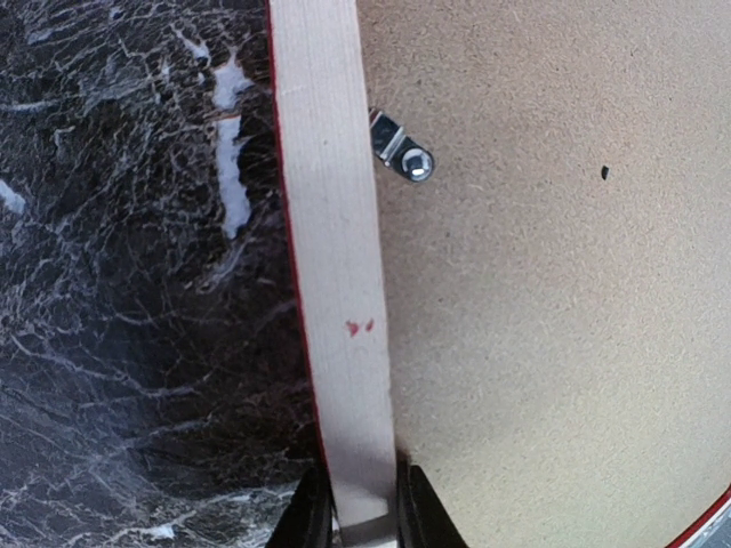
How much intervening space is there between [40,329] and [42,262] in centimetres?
1.7

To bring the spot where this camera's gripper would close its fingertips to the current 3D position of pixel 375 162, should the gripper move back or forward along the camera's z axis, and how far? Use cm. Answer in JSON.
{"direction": "back", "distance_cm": 1.7}

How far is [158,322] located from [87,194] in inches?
1.33

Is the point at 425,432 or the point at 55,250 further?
the point at 425,432

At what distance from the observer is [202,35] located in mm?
70

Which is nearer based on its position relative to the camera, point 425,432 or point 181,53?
point 181,53

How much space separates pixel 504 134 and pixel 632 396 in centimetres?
10.2

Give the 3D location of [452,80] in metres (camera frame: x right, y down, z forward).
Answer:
(0.021, -0.041, 0.074)

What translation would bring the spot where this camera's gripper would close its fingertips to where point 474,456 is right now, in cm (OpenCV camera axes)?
(3.1, -0.3, 0.7)

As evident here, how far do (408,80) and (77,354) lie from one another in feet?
0.326

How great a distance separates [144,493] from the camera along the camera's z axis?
0.090m

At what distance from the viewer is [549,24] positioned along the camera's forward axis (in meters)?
0.074

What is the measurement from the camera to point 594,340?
0.098 meters

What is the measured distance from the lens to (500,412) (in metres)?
0.097

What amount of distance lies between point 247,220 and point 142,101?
37 mm

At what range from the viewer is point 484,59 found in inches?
2.91

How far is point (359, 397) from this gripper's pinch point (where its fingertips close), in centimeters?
3.0

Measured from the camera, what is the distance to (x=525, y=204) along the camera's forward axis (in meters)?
0.083

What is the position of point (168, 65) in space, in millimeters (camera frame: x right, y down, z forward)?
(-41, -46, 70)

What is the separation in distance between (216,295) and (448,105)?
6.5cm

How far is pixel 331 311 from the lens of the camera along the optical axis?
76 millimetres

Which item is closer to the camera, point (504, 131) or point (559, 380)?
point (504, 131)

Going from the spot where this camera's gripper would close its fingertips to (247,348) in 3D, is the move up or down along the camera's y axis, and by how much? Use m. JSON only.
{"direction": "up", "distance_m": 0.037}

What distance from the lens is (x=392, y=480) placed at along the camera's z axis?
87 millimetres

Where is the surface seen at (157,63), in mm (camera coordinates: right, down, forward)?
(-43, -46, 69)
